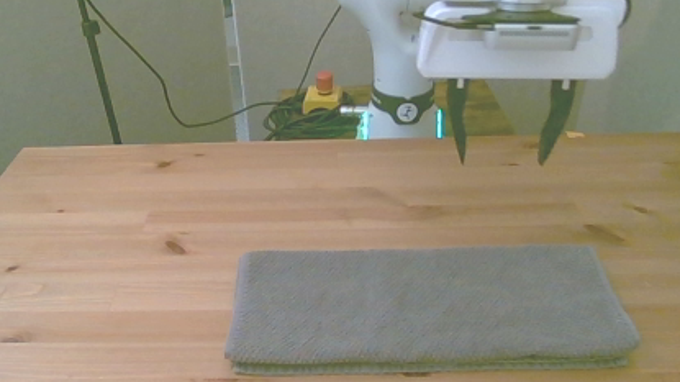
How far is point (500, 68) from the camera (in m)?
0.649
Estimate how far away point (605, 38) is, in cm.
62.7
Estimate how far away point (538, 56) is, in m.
0.641
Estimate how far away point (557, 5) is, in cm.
62.1
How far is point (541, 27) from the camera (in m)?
0.631
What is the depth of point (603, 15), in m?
0.618
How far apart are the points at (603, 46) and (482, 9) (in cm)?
13.0
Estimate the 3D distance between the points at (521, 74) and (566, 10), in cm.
7.3
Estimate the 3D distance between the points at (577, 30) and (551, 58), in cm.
3.5
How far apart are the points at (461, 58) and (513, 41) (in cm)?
5.3
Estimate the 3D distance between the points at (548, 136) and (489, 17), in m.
0.151
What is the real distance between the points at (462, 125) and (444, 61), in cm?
7.7
